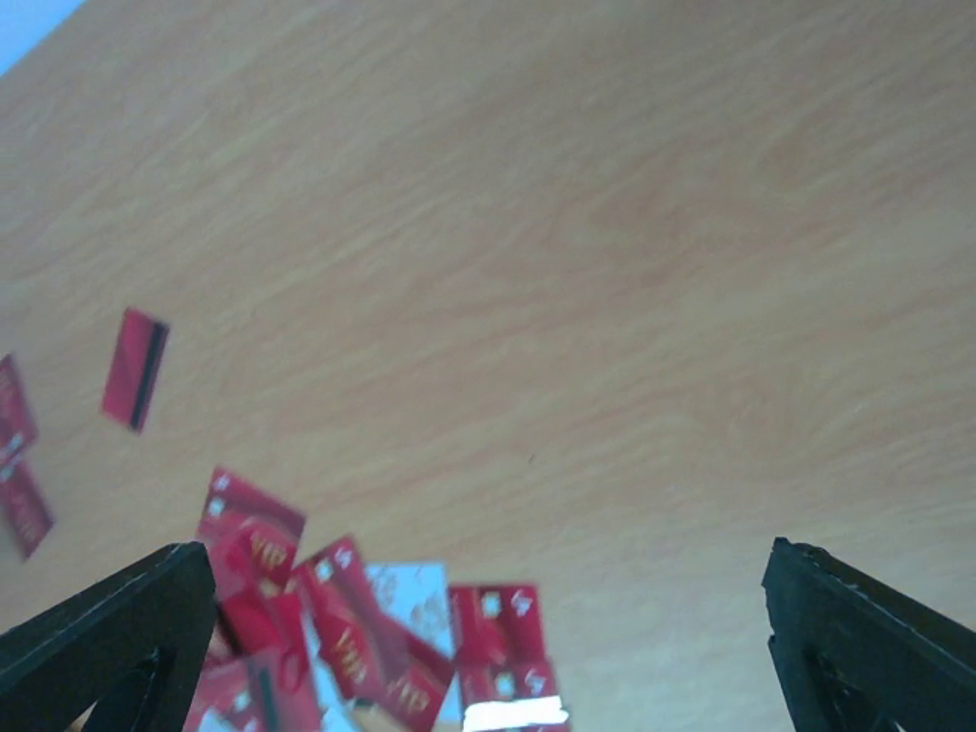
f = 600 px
The distance separating the red VIP card at <141, 342> from the fingertips is 43.7 cm.
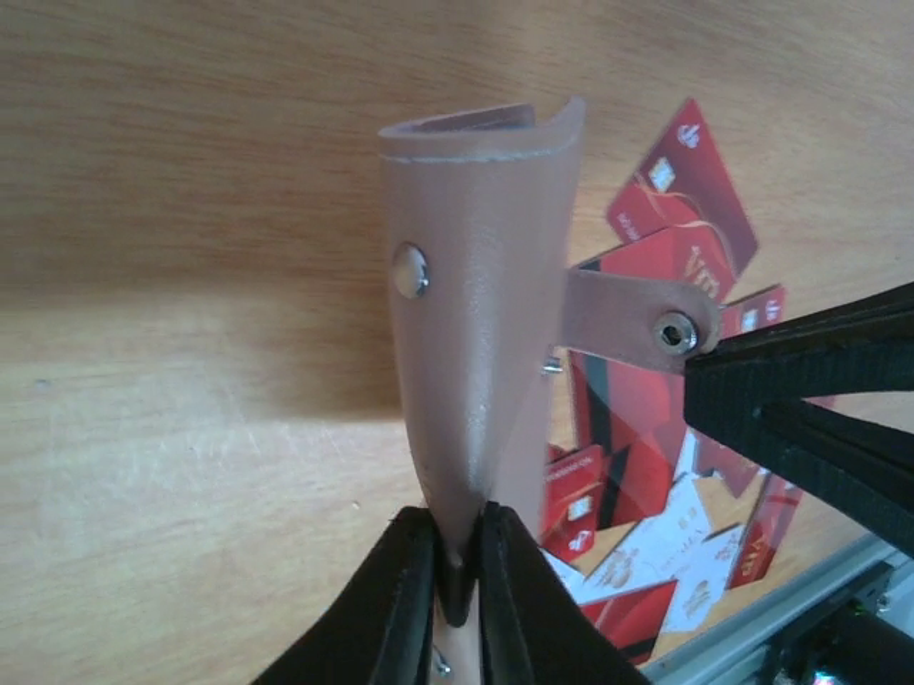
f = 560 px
The distance separating the red VIP card at <779, 500> from the fingertips is 32.2 cm.
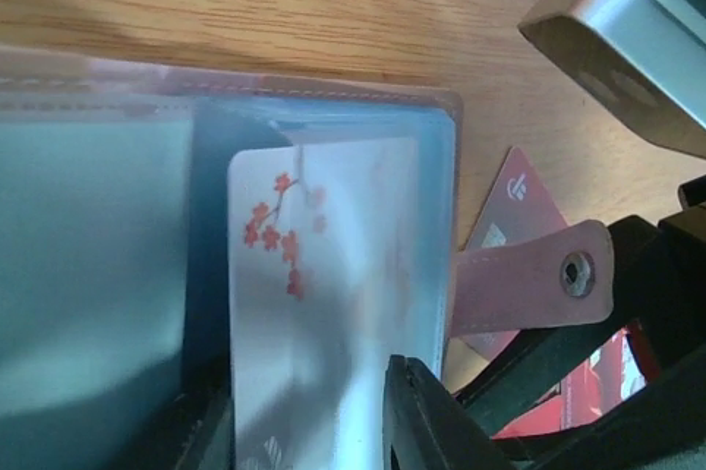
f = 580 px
The distance separating the white blossom-printed credit card from the fingertips is 2.9 cm.
